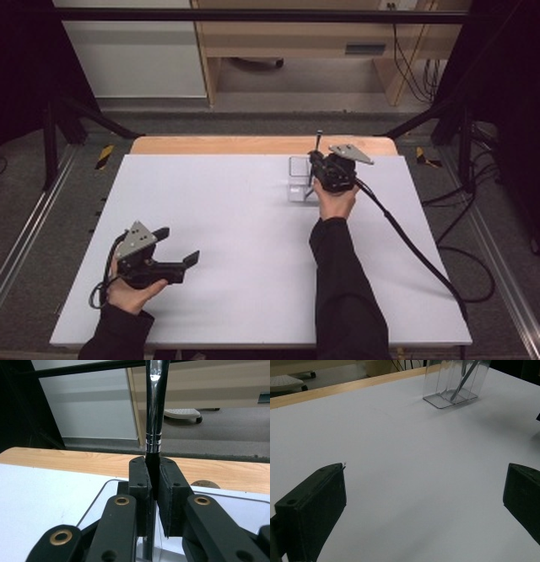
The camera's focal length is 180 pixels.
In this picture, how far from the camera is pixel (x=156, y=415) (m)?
0.08
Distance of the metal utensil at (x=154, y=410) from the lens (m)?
0.08
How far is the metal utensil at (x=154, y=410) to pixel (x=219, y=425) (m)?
1.77
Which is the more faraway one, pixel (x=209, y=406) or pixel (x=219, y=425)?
pixel (x=219, y=425)
